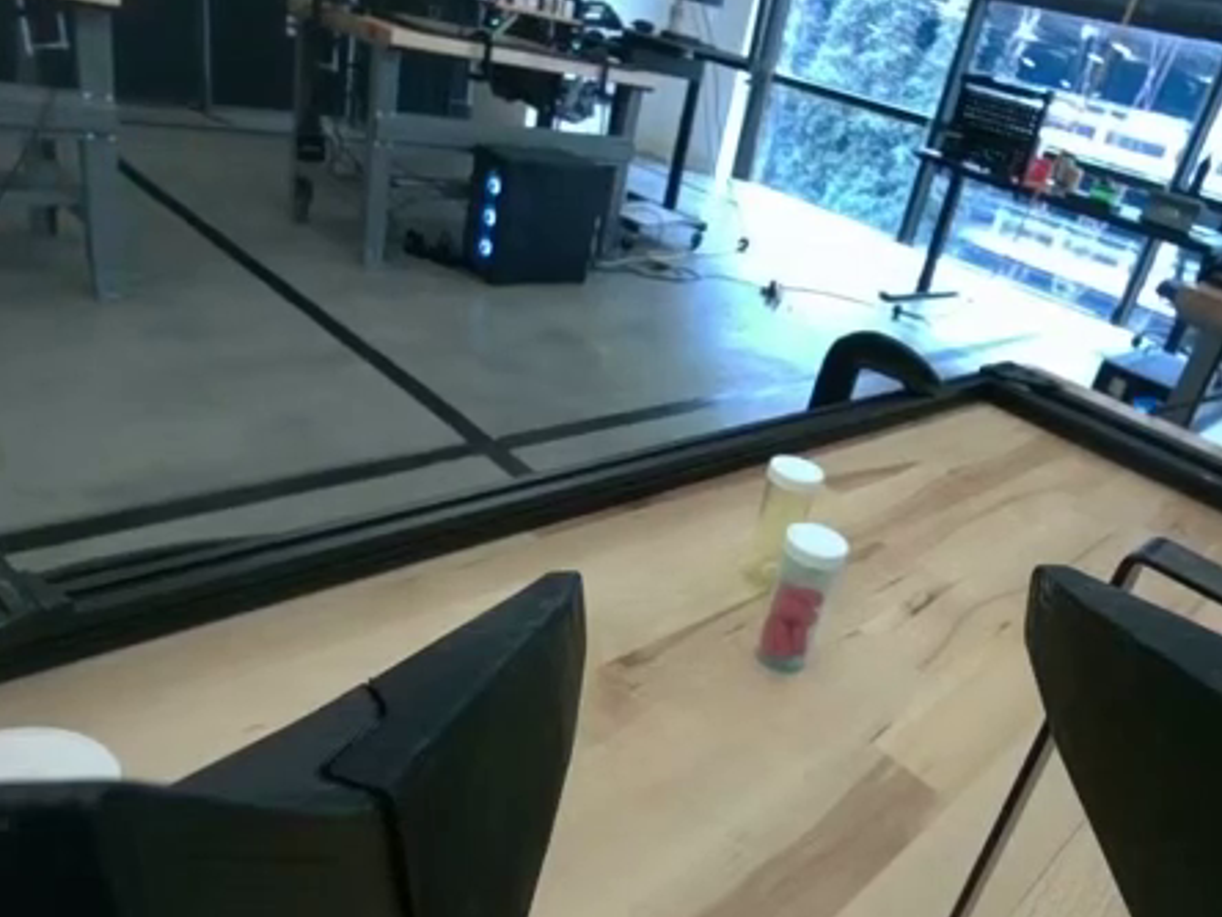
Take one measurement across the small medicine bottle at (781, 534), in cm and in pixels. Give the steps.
True span ≈ 6.4 cm
Opposite edges: (770, 583), (800, 457)
Apparent span = √((800 − 770)² + (583 − 457)²) = 130 px
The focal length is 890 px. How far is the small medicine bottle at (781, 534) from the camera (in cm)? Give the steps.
Distance from the camera = focal length × true span / apparent span = 890 × 6.4 / 130 = 43.8 cm
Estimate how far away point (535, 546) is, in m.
0.429
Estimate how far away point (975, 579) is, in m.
0.500
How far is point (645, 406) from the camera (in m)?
2.567
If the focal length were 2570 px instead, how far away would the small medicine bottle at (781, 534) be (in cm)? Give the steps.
Distance from the camera = focal length × true span / apparent span = 2570 × 6.4 / 130 = 126.5 cm
